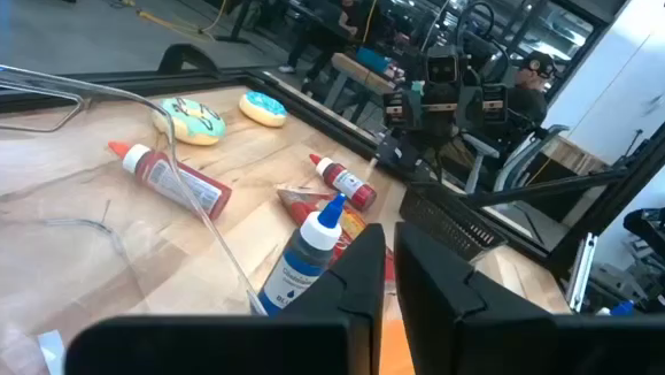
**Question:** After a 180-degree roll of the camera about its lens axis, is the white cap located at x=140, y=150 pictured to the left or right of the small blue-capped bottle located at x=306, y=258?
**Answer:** Right.

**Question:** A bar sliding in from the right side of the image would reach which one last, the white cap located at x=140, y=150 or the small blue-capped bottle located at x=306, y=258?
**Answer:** The white cap.

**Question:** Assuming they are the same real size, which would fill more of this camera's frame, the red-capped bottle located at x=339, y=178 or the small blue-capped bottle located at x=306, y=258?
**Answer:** The small blue-capped bottle.

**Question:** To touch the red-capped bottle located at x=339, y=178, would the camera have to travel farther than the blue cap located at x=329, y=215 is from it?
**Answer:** Yes.

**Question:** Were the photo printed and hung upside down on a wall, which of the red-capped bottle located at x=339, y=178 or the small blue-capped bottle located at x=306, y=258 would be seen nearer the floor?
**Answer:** The red-capped bottle.

